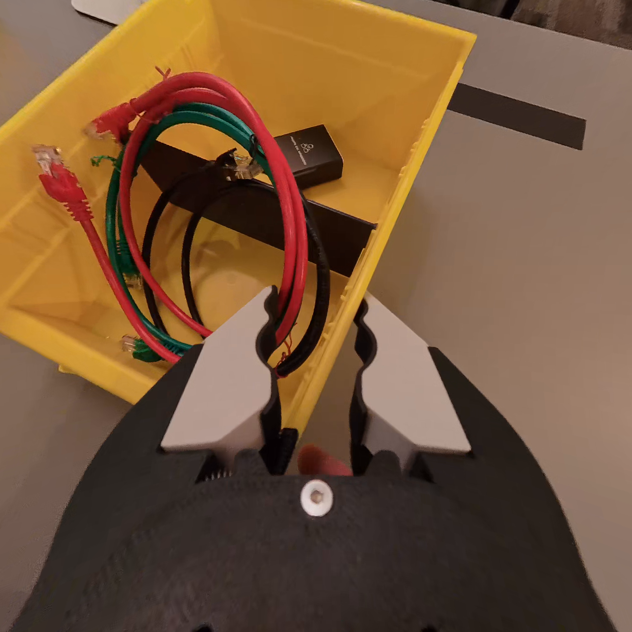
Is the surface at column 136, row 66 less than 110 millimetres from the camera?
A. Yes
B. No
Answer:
B
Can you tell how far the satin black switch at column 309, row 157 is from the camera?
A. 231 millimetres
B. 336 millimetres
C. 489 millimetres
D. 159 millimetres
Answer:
A
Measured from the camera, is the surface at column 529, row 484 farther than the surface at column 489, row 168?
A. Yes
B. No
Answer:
B
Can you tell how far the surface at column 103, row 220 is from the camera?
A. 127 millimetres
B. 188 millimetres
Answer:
B
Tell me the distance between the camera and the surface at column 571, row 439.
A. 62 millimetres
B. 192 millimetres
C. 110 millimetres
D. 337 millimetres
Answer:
B
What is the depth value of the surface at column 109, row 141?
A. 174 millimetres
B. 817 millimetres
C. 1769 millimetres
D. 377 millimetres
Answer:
A
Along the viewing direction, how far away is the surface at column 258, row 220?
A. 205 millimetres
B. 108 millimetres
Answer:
A
